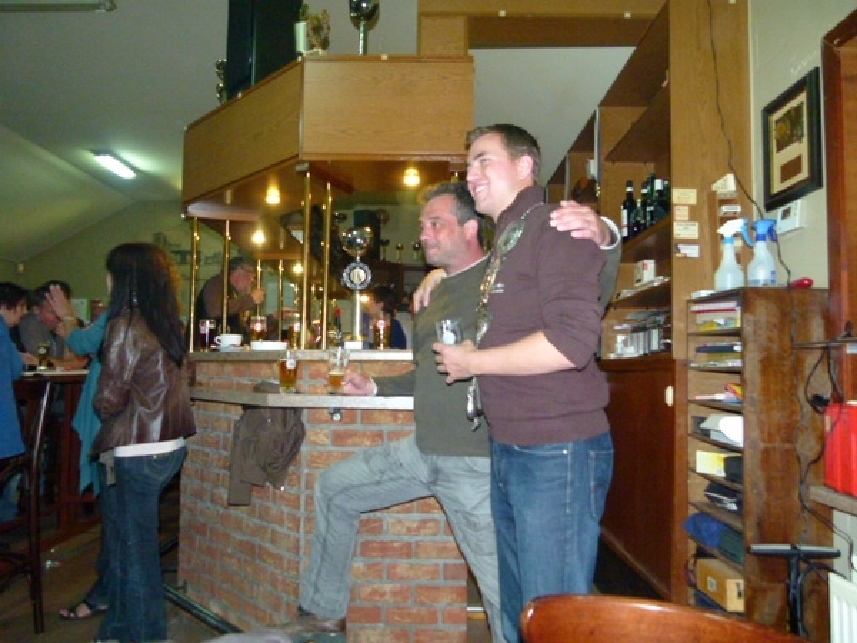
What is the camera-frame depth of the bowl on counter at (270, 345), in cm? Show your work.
Edge pixels: (249, 345), (287, 345)
Actual span across the view ≈ 15.9 cm
Span in the image = 287 - 249 = 38 px
Focal length ≈ 620 px
Depth = focal length * actual span / span in the image = 620 * 15.9 / 38 = 259.4 cm
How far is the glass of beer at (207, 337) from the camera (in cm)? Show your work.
Edge pixels: (205, 319), (206, 351)
Actual span across the view ≈ 15.5 cm
Span in the image = sqrt((206 - 205)^2 + (351 - 319)^2) = 32 px
Depth = focal length * actual span / span in the image = 620 * 15.5 / 32 = 300.3 cm
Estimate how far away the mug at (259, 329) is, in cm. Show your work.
Edge pixels: (257, 314), (258, 340)
Actual span across the view ≈ 10.7 cm
Span in the image = sqrt((258 - 257)^2 + (340 - 314)^2) = 26 px
Depth = focal length * actual span / span in the image = 620 * 10.7 / 26 = 255.2 cm
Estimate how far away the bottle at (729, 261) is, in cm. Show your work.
Edge pixels: (731, 219), (729, 290)
Actual span across the view ≈ 27.7 cm
Span in the image = sqrt((731 - 729)^2 + (290 - 219)^2) = 71 px
Depth = focal length * actual span / span in the image = 620 * 27.7 / 71 = 241.9 cm
